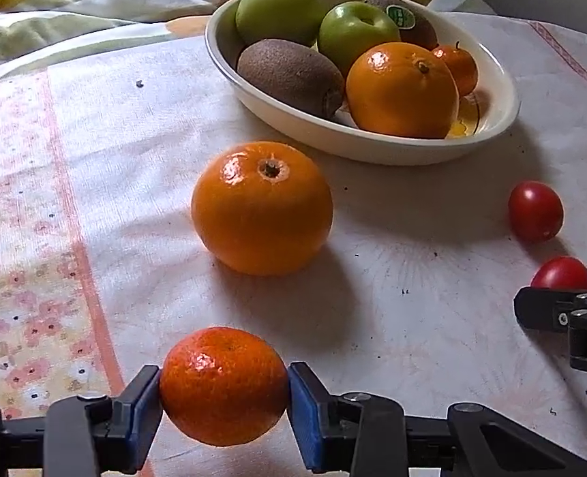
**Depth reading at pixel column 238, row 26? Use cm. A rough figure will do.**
31 cm

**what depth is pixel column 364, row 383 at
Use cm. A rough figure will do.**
19 cm

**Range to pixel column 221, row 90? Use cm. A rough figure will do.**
30 cm

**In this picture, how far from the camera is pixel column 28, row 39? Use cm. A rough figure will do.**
64 cm

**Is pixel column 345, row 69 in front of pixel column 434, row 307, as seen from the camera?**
nope

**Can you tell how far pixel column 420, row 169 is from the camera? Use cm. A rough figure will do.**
28 cm

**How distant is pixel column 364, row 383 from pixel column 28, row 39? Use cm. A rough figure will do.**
71 cm

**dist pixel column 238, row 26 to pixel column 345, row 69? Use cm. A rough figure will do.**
8 cm

